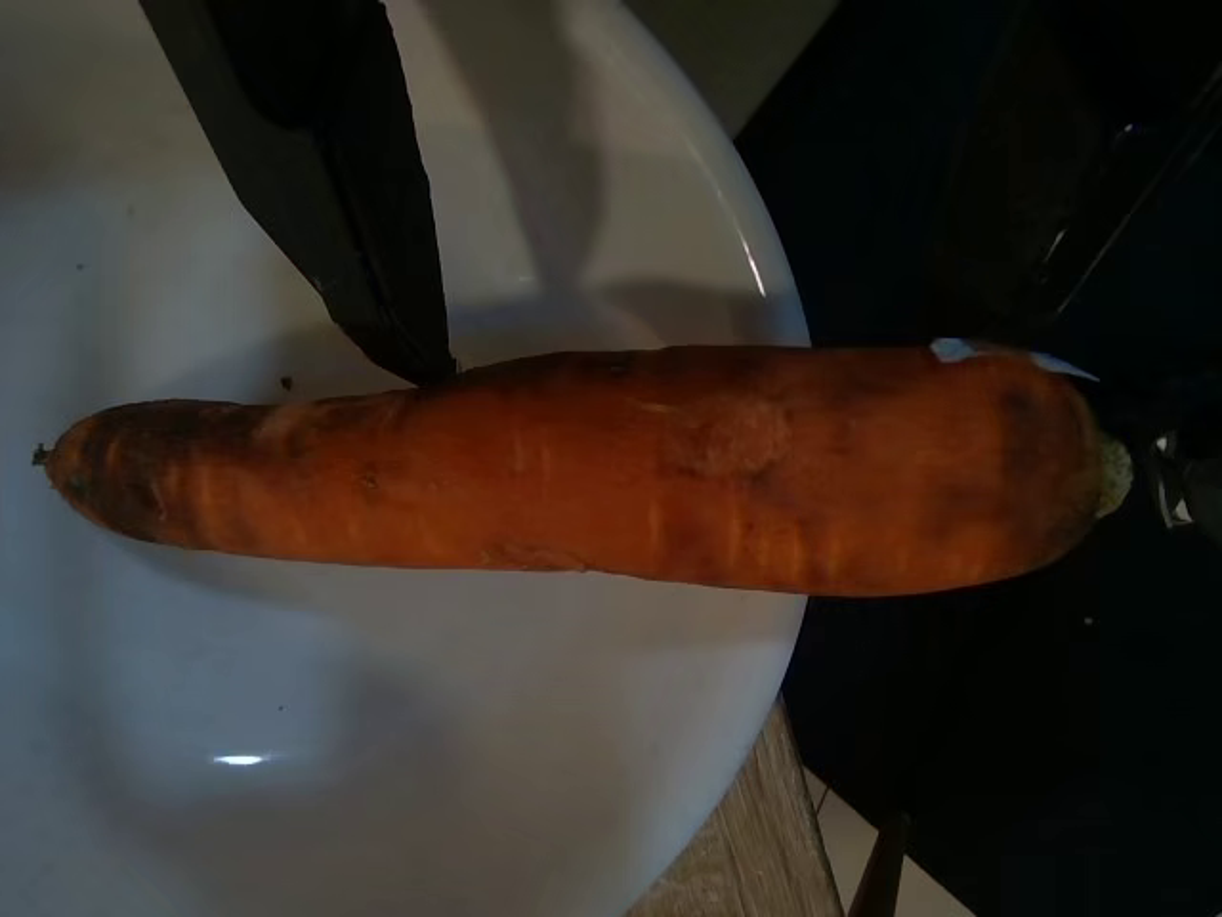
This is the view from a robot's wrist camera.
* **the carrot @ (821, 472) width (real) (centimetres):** 2.7
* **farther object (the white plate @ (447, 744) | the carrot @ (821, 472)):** white plate
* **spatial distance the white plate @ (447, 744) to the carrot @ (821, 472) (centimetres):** 11.1
